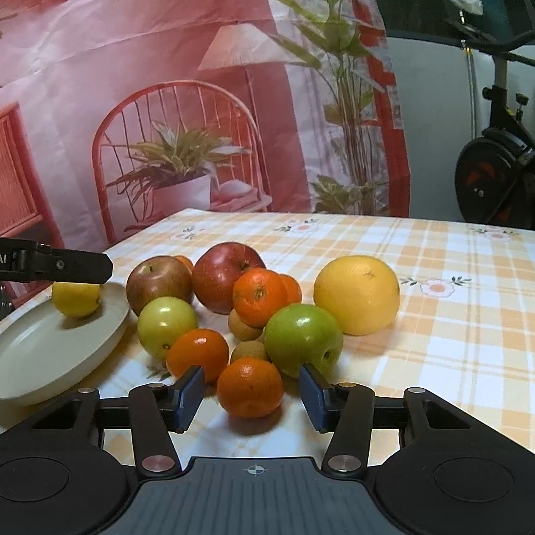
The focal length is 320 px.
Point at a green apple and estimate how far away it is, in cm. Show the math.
Location: (300, 334)
Endpoints: (264, 340), (343, 340)
Apparent span = 343 - 264 = 79 px
Physical span: about 4.7 cm
Depth = focal length * physical span / apparent span = 320 * 4.7 / 79 = 19.0 cm
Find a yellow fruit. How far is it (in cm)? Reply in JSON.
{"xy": [357, 288], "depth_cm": 18.8}
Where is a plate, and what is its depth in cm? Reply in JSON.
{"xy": [46, 351], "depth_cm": 27.9}
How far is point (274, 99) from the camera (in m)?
0.680
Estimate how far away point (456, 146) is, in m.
1.141
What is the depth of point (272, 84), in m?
0.660
